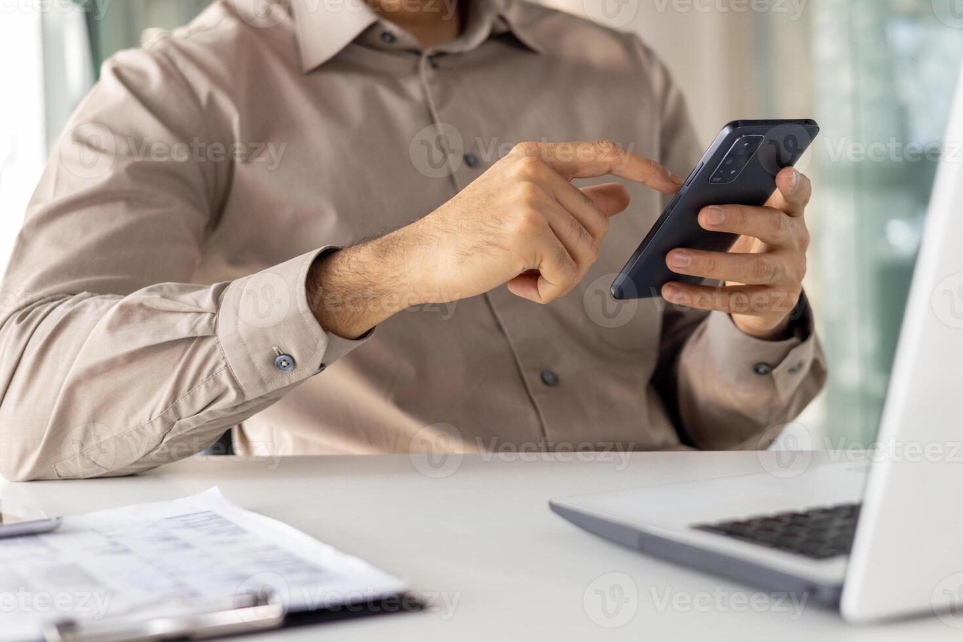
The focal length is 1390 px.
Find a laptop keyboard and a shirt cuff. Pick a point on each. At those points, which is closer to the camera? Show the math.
Laptop keyboard: at (797, 530), depth: about 61.8 cm
Shirt cuff: at (276, 329), depth: about 82.7 cm
Compare the depths: 61.8 < 82.7
Closer: laptop keyboard
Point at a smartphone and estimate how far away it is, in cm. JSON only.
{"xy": [715, 186], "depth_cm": 82.2}
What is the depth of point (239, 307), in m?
0.842
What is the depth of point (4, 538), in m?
0.665
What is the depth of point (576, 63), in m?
1.197
